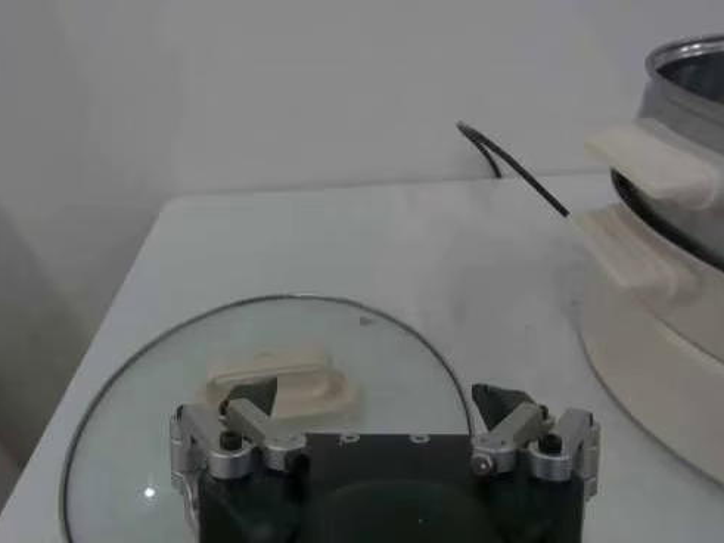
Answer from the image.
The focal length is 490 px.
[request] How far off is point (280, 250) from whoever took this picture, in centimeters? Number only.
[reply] 53.2
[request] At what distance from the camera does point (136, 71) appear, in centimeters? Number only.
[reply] 54.9
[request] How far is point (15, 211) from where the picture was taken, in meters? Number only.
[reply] 0.624
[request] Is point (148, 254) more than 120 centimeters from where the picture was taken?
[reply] no
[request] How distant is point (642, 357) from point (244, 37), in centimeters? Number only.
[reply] 50.1
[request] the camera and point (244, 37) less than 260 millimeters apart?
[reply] no
